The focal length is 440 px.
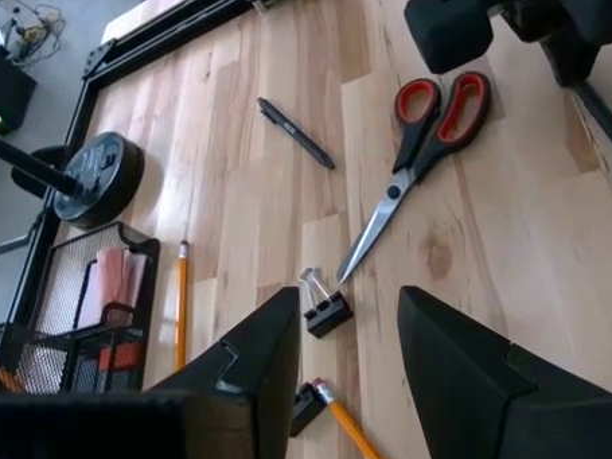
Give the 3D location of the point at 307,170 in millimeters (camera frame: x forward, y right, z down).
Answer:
(403, 1, -54)

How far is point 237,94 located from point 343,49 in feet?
0.441

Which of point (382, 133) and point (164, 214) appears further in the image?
point (164, 214)

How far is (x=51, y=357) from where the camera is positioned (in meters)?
0.418

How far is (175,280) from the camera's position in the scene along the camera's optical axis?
425 mm

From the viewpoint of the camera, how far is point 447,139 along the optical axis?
1.092 ft

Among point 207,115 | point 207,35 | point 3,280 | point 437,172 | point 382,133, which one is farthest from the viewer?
point 3,280

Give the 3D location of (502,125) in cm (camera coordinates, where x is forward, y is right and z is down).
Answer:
(32.4, 14.8, -7.8)

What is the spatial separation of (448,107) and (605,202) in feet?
0.441

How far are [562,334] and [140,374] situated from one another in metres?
0.337

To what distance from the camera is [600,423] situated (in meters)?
0.041

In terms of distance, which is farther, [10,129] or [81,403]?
[10,129]

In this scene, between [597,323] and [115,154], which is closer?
[597,323]

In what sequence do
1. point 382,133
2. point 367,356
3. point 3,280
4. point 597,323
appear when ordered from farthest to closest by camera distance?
point 3,280
point 382,133
point 367,356
point 597,323

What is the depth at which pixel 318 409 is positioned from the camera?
0.299 meters

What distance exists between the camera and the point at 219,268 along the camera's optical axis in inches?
15.89

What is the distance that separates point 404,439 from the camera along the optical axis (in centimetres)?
26.7

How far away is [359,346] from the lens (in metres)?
0.307

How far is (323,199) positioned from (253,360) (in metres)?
0.315

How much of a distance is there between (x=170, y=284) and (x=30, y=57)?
4207mm

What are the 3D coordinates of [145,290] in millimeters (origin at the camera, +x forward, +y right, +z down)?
(429, -156, 59)

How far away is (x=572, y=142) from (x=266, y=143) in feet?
0.890

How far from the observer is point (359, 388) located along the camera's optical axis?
0.295 meters
